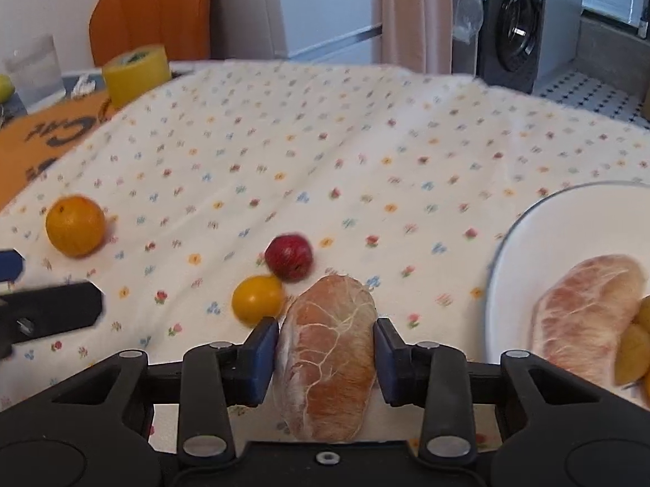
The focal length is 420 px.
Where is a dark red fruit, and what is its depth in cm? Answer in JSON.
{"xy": [289, 252], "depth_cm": 21.0}
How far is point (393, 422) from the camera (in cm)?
15.4
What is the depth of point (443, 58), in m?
1.157
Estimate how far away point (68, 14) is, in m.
0.928
